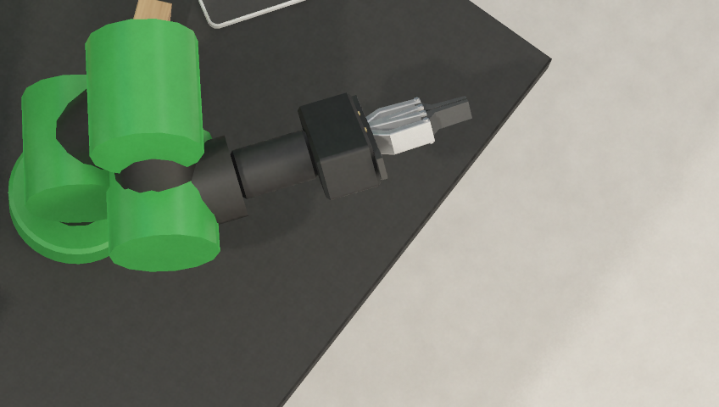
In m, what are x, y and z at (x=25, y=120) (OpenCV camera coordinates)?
(-0.305, -0.075, 2.190)

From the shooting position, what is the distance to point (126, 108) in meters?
2.045

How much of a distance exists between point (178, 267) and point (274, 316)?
15.8 centimetres

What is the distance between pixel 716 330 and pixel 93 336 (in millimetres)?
1312

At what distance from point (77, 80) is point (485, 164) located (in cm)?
130.6

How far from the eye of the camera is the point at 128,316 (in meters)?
2.288

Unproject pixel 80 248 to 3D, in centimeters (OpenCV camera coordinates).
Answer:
(-26.3, 4.3, 227.0)

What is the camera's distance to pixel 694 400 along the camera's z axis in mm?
3311

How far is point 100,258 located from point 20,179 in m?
0.107

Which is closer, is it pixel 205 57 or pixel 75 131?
pixel 75 131

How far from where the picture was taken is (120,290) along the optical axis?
229.7cm

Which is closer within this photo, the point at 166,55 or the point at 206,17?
the point at 166,55

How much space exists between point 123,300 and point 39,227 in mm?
106

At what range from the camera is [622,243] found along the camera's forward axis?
3382 mm

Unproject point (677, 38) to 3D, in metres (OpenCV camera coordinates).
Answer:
(0.466, -0.241, 3.509)

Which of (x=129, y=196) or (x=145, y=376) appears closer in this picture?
(x=129, y=196)

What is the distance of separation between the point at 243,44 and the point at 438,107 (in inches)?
12.15

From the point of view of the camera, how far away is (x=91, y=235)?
2.276 metres

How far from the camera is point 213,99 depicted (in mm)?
2379

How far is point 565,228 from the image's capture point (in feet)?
11.091

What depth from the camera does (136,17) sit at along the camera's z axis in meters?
2.348
